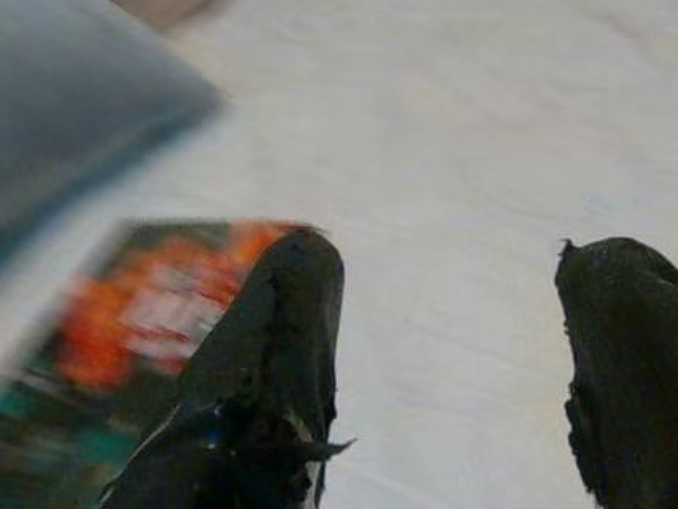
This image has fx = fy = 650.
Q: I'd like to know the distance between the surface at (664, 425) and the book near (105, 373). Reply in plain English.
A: The 3D distance between the surface at (664, 425) and the book near (105, 373) comes to 31.6 centimetres.
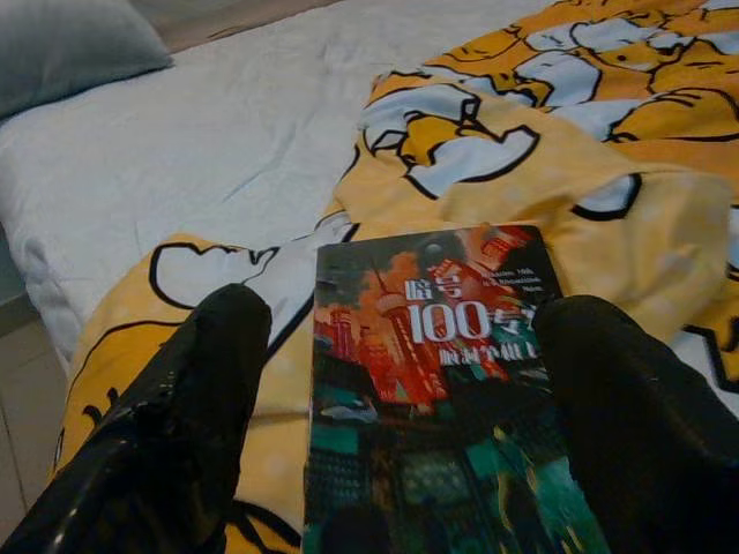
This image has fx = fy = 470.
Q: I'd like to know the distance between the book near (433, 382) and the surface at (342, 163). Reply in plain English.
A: The 3D distance between the book near (433, 382) and the surface at (342, 163) comes to 34.5 centimetres.
